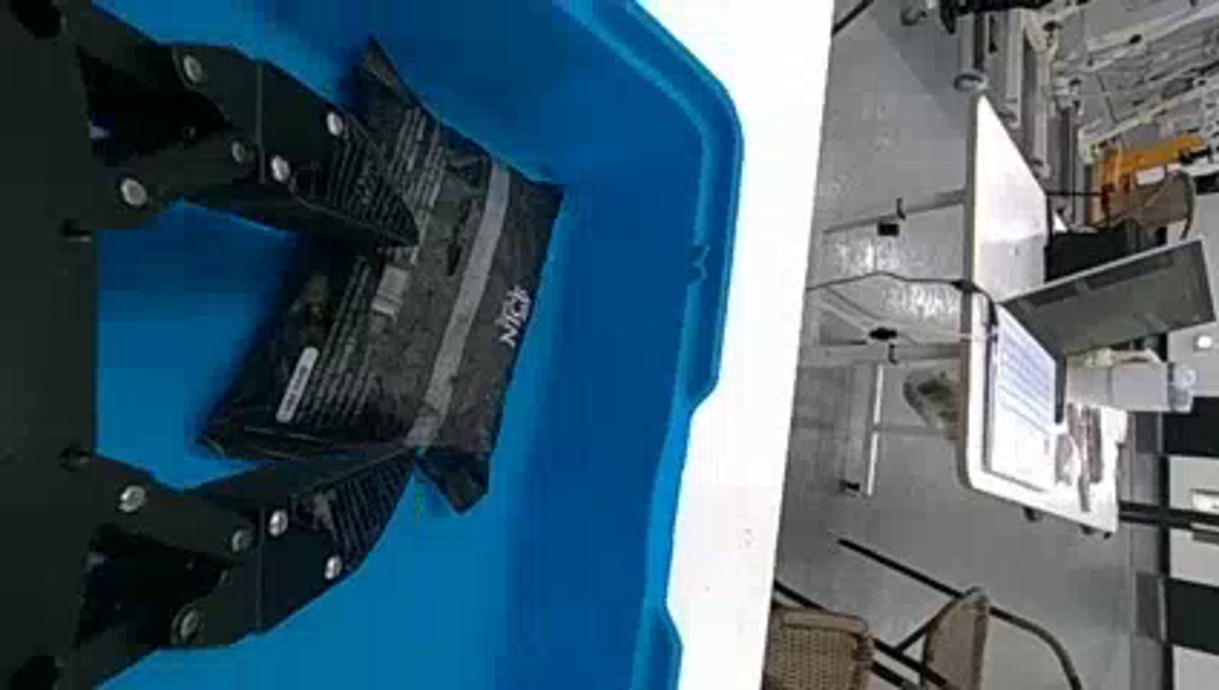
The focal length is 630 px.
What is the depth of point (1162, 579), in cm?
730.0
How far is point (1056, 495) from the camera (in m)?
1.156
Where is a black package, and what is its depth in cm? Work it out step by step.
Position in the image: (383, 357)
Edges: (303, 250), (520, 343)
Span in the image = √((520 − 303)² + (343 − 250)²) = 236 px
Real span ≈ 8.0 cm
Depth = focal length × real span ÷ span in the image = 630 × 8.0 ÷ 236 = 21.4 cm
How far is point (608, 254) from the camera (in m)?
0.266
